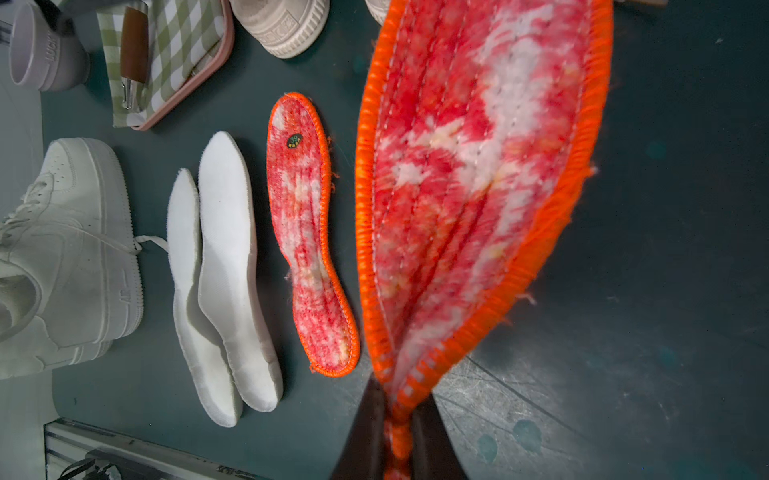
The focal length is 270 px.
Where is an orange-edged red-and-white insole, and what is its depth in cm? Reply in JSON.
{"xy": [478, 167], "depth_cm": 9.2}
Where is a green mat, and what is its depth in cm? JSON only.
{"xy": [666, 207], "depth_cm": 14.2}
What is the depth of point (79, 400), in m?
0.459
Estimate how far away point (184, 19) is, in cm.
32.2
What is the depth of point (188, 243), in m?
0.297
